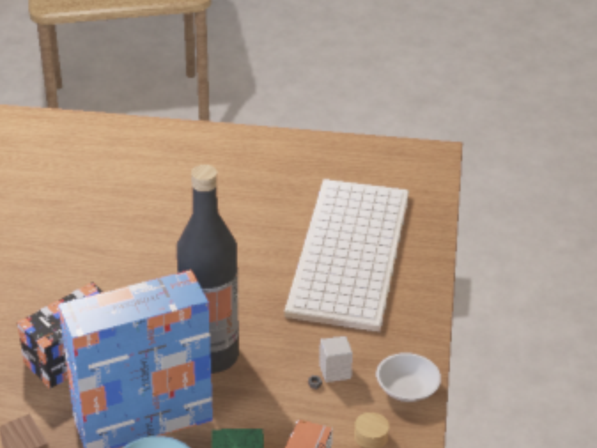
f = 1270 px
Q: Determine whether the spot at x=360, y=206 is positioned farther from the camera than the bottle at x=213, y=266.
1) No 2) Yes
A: 2)
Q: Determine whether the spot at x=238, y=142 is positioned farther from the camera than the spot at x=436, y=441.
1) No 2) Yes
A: 2)
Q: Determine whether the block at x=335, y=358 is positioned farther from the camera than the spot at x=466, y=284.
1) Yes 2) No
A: 2)
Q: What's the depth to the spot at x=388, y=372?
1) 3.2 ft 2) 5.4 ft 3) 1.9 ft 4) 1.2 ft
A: 2)
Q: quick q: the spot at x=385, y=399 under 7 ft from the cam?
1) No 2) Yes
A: 2)
